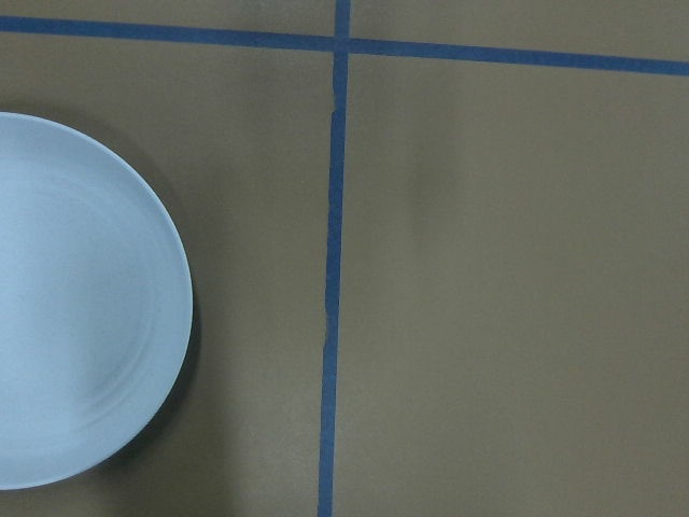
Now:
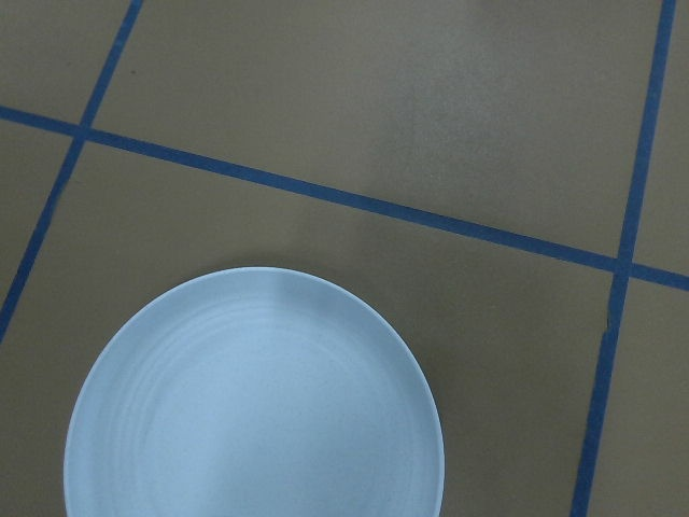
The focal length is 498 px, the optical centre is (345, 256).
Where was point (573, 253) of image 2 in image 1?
[292, 40]
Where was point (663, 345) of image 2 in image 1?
[388, 112]
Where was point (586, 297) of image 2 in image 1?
[311, 82]
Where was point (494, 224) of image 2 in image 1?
[208, 24]
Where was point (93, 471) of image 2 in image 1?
out of view
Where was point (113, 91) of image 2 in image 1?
out of view
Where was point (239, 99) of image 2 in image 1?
out of view
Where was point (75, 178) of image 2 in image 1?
out of view
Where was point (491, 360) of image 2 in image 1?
[232, 163]
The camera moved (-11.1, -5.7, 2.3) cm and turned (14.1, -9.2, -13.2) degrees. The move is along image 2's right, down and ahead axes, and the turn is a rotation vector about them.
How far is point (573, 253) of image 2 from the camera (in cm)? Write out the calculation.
Same point in image 1: (292, 40)
Lens distortion: small
Without the rotation = (292, 40) rotated by (-14.1, 9.2, 13.2) degrees = (407, 176)
Disparity in x = 407 − 573 = -166 px
Pixels from centre = 407 − 345 = 62 px
Depth = (focal length × move right − pixels from centre × move ahead) ÷ disparity = (498 × (-11.1) − 62 × 2.3) ÷ (-166) = (-5527.8 − 142.6) ÷ (-166) = -5670.4 ÷ (-166) = 34.2 cm
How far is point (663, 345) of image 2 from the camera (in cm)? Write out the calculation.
Same point in image 1: (388, 112)
Lens distortion: small
Without the rotation = (388, 112) rotated by (-14.1, 9.2, 13.2) degrees = (485, 258)
Disparity in x = 485 − 663 = -178 px
Pixels from centre = 485 − 345 = 140 px
Depth = (focal length × move right − pixels from centre × move ahead) ÷ disparity = (498 × (-11.1) − 140 × 2.3) ÷ (-178) = (-5527.8 − 322) ÷ (-178) = -5849.8 ÷ (-178) = 32.9 cm
